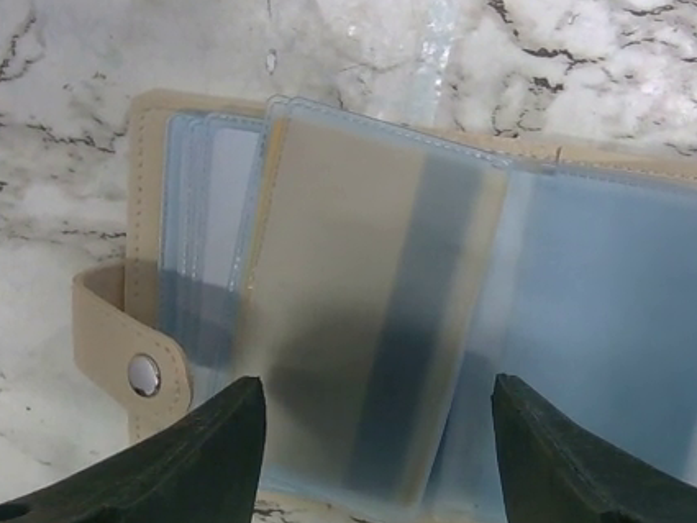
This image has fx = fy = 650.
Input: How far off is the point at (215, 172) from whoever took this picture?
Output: 157 millimetres
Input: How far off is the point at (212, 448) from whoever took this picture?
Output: 108 millimetres
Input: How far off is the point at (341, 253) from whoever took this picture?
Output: 151 millimetres
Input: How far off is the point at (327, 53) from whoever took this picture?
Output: 152 millimetres
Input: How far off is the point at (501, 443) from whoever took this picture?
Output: 130 millimetres
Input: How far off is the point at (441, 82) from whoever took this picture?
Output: 148 millimetres
